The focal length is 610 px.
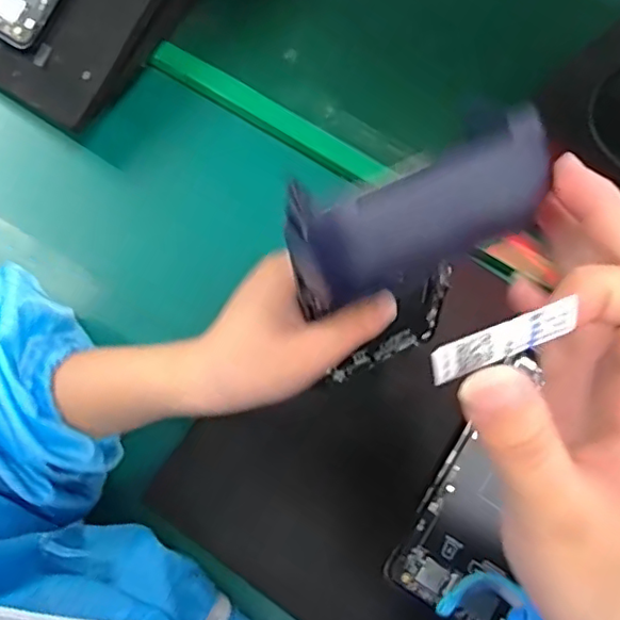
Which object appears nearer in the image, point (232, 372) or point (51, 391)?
point (232, 372)

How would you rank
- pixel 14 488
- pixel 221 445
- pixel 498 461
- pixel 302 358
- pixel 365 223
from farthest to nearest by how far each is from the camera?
pixel 221 445, pixel 14 488, pixel 302 358, pixel 365 223, pixel 498 461

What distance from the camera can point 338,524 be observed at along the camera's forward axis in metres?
0.369

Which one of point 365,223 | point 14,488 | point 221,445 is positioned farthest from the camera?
point 221,445

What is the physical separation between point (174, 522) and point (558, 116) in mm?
362

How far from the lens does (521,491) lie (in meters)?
0.145

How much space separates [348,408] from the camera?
376 millimetres

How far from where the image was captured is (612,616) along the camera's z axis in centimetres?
16.8

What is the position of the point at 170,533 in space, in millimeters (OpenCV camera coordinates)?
(-86, 138, 376)

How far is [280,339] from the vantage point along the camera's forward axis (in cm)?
27.2

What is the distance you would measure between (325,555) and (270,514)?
4.1 cm

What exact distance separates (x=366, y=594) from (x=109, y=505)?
0.539 feet

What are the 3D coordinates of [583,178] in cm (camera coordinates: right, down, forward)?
(8.2, -4.0, 18.4)

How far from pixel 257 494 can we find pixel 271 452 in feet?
0.089

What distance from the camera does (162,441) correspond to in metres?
0.382

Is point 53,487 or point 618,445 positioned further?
point 53,487

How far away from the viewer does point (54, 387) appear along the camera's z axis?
0.314 meters

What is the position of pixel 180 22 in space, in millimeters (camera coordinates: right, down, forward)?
(-94, -208, 442)

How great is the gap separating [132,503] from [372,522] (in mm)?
147

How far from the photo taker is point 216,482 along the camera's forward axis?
0.381 metres

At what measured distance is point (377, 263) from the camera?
18.0 centimetres

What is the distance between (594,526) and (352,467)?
0.228 m

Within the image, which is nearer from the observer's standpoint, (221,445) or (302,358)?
(302,358)
